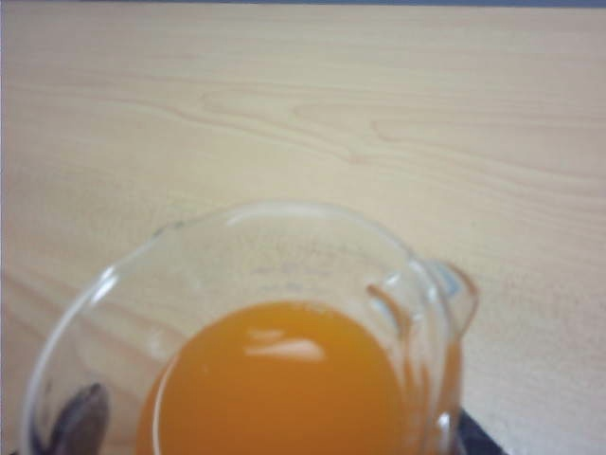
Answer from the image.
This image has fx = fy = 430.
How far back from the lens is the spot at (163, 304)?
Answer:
About 15.5 centimeters.
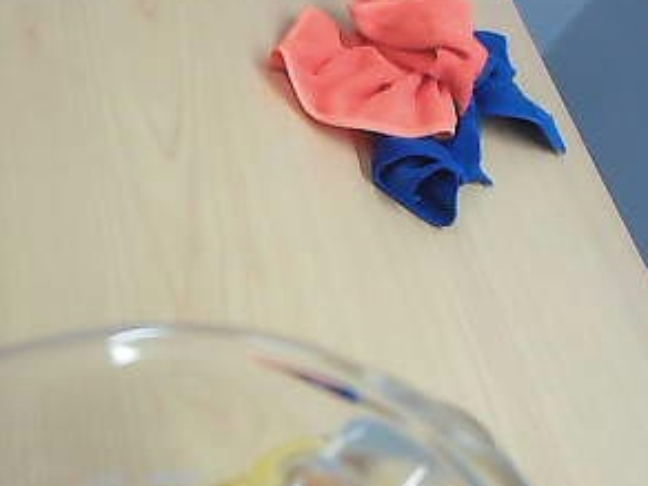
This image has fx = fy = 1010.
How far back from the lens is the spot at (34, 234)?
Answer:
About 44.8 centimeters.
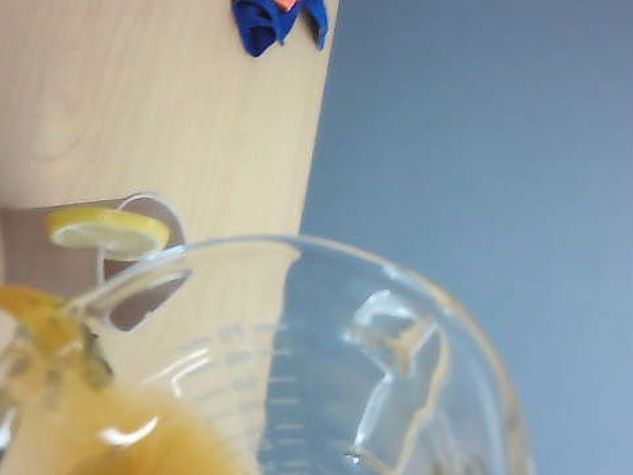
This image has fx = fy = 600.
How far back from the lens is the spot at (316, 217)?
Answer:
About 201.0 centimeters.
